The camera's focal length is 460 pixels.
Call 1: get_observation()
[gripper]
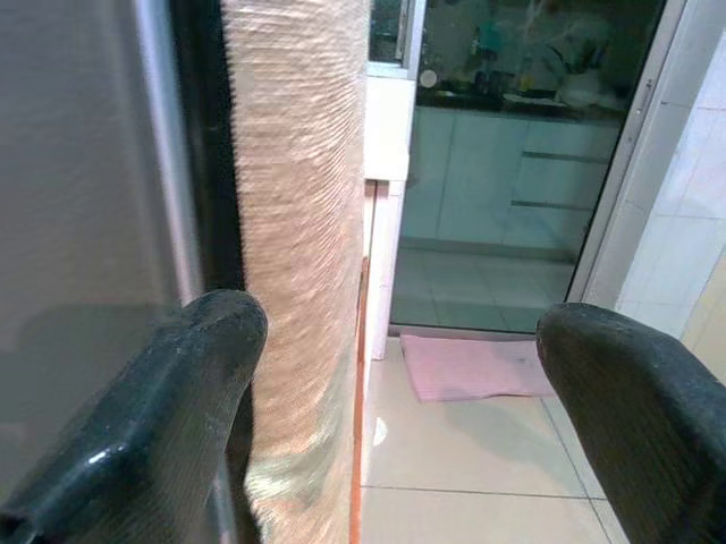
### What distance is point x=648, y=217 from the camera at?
Roughly 1.098 m.

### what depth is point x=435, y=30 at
Roughly 1.046 m.

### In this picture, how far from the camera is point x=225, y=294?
Roughly 0.096 m.

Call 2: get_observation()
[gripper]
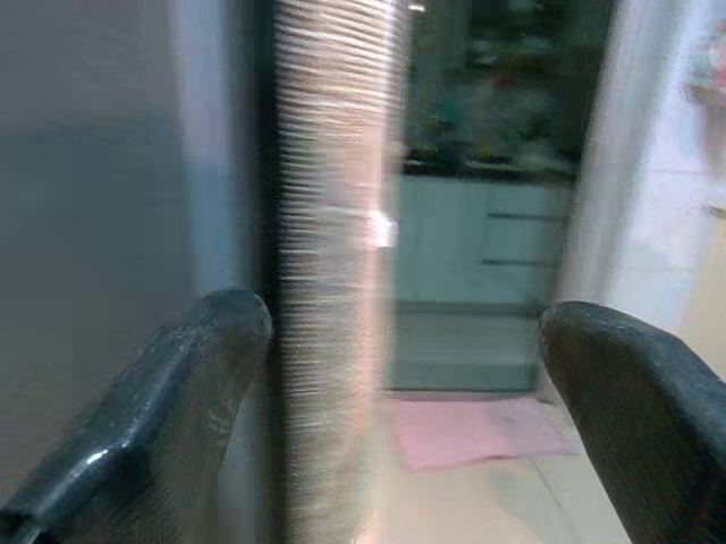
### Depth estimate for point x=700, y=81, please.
Roughly 1.051 m.

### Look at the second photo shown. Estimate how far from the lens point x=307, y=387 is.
Roughly 0.126 m.

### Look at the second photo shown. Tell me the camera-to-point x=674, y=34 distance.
Roughly 1.055 m.

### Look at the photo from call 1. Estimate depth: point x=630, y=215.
Roughly 1.127 m.

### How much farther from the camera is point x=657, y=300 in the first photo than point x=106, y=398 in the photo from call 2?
1.114 m.

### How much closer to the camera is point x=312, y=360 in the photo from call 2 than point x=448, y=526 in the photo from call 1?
0.818 m.

